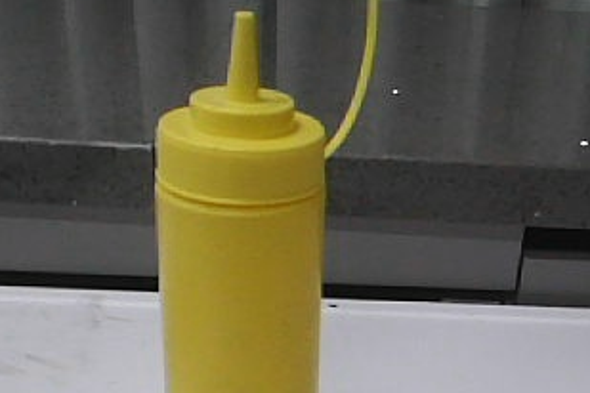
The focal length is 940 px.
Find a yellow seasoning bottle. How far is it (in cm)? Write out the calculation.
Pixel: (239, 155)
Endpoints: (156, 214), (324, 242)
Size in the image = √((324 - 156)² + (242 - 214)²) = 170 px
Physical size ≈ 6.3 cm
Depth = focal length · physical size / size in the image = 940 · 6.3 / 170 = 34.8 cm
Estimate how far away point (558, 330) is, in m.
0.578
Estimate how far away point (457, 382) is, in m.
0.517
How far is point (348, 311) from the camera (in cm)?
58.5
